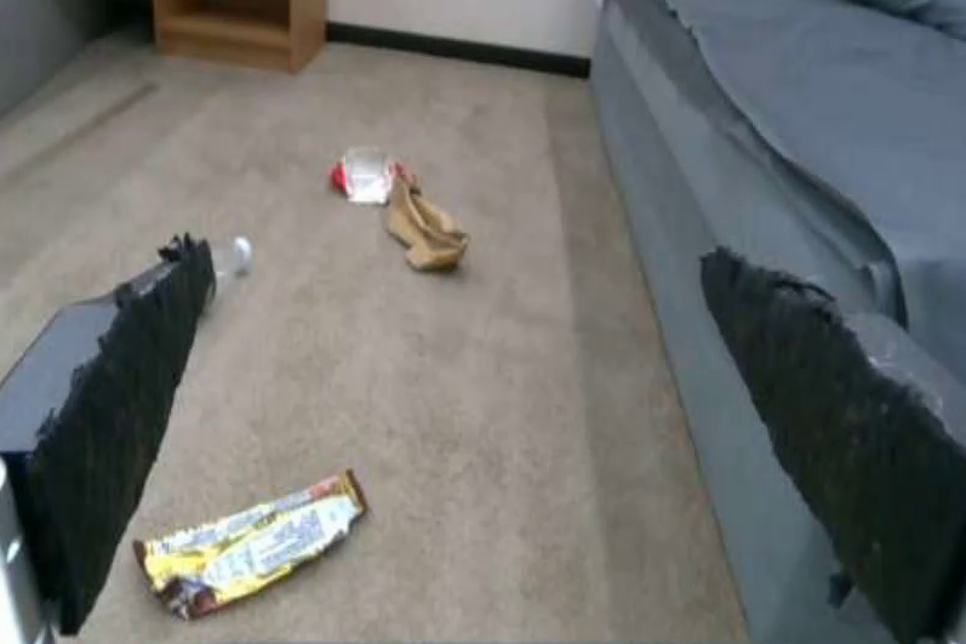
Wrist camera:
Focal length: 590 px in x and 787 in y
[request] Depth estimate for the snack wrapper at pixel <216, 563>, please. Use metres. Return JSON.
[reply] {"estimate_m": 0.511}
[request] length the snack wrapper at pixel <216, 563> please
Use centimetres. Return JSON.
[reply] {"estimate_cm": 18.8}
